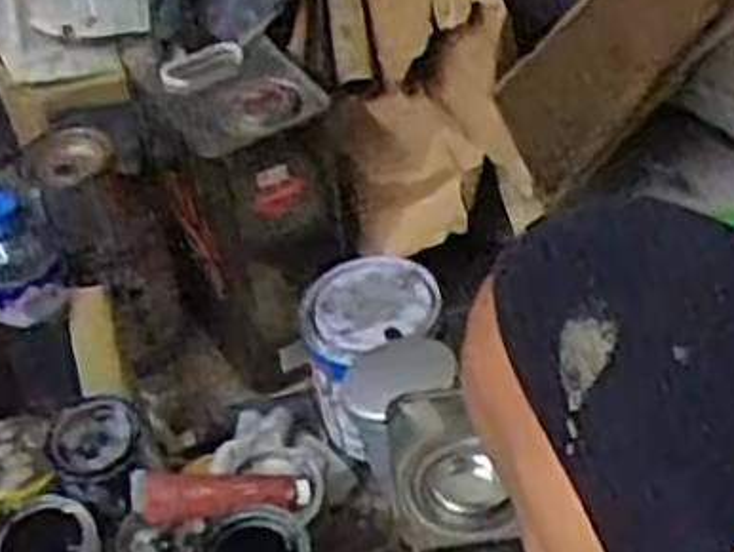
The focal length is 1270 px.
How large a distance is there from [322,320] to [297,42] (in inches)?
8.56

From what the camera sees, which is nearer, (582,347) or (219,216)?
(582,347)

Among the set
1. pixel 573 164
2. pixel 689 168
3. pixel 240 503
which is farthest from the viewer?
pixel 689 168

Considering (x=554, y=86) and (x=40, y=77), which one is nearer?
(x=554, y=86)

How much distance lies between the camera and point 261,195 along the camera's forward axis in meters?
0.92

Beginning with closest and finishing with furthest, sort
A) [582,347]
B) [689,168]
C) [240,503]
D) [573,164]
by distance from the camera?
[582,347] → [240,503] → [573,164] → [689,168]

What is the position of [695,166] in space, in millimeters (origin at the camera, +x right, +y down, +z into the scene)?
(271, -90, 1048)

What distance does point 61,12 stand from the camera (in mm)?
949

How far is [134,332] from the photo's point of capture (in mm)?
1007

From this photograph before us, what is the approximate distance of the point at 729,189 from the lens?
107.8 centimetres

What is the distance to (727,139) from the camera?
1.05 metres

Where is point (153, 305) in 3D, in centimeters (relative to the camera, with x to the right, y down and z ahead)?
(-16.9, 2.3, 100.3)

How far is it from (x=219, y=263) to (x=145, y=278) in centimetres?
6.1

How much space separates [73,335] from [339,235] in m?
0.22

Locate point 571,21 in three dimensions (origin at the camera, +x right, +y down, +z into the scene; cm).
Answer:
(13.3, -16.5, 82.8)

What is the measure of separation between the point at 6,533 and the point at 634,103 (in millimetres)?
549

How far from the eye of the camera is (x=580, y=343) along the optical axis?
17.26 inches

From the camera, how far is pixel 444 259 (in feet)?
3.19

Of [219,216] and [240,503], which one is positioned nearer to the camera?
[240,503]

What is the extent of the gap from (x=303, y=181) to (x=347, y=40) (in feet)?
0.47

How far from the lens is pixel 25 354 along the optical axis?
98.4 cm

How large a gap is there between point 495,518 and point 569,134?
35.4 cm

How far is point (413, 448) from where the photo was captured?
67.2cm
